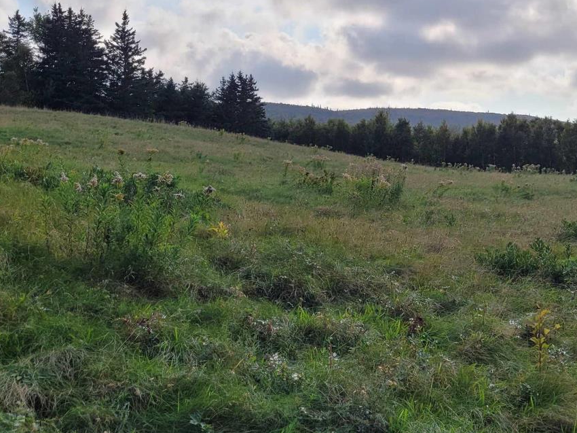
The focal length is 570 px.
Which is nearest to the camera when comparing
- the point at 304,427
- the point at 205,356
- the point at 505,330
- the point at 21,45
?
the point at 304,427

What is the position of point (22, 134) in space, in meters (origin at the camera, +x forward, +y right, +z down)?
(17.89, -7.66, -2.39)

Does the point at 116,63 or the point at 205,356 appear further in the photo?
the point at 116,63

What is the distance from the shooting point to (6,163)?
878cm

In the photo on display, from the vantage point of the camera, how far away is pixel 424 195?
13707mm

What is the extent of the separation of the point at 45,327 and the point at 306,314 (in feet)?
6.80

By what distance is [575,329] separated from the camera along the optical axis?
5.37 m

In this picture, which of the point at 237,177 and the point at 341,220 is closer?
the point at 341,220

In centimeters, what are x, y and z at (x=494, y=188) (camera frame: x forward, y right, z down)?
(1685, 636, -86)

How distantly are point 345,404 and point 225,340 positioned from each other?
1.13 metres

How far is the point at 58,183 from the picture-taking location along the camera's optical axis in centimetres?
784

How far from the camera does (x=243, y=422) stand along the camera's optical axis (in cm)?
341

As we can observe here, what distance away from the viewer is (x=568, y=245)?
8.71 meters

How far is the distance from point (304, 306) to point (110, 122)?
24778 millimetres

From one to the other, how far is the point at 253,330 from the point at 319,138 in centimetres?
5989

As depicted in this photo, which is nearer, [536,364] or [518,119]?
[536,364]

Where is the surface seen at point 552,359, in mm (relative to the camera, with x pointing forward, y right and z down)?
(4639, 2268, 1229)

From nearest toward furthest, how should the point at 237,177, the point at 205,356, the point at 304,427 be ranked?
the point at 304,427 → the point at 205,356 → the point at 237,177

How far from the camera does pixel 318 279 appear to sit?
6.09 metres

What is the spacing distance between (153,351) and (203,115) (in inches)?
2190

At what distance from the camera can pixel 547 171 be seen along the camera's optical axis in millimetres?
29976

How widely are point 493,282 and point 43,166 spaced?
6.83 metres

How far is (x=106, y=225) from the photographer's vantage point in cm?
552
